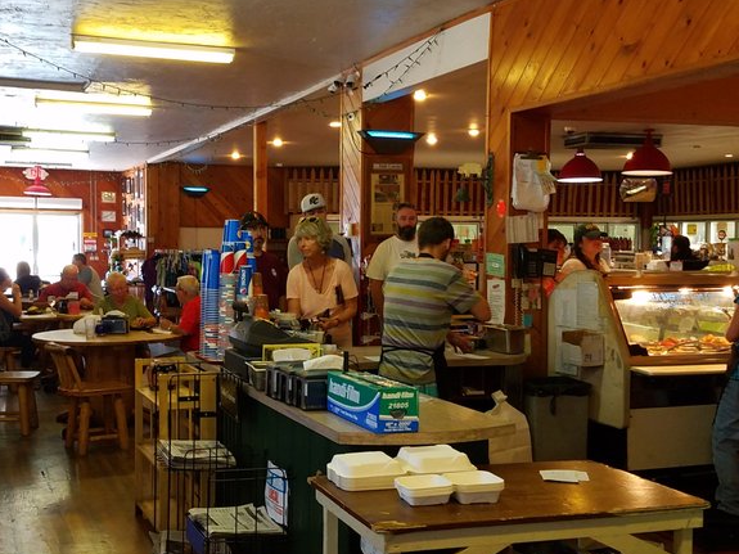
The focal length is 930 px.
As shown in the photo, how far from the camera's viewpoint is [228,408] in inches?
187

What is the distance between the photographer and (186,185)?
57.2 feet

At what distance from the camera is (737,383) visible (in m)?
5.50

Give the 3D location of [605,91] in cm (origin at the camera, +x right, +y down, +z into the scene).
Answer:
(137, -107, 554)

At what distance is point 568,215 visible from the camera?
1690 cm

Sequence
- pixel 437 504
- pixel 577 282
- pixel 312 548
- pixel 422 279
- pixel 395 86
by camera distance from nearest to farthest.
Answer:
1. pixel 437 504
2. pixel 312 548
3. pixel 422 279
4. pixel 577 282
5. pixel 395 86

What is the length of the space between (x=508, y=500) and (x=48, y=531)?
3.28 m

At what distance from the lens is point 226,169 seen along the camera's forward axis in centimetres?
1775

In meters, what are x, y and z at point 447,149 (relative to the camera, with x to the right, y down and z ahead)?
(1.20, -1.96, 14.57)

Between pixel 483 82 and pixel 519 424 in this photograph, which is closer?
pixel 519 424

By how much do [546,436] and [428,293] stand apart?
78.3 inches

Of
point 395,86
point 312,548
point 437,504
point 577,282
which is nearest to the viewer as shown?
point 437,504

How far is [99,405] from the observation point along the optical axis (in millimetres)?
8445

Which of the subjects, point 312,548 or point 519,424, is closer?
point 312,548

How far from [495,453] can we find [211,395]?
1.62 meters

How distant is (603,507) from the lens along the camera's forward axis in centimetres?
305

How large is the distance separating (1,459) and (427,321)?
417 centimetres

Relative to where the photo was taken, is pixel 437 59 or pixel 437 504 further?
pixel 437 59

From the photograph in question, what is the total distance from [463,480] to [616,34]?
3302mm

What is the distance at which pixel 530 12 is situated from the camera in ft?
20.3

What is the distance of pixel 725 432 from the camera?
5.57m

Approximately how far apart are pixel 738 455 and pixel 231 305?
3.09 meters

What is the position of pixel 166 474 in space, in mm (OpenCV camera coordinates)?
(-1141, 1111, 5163)
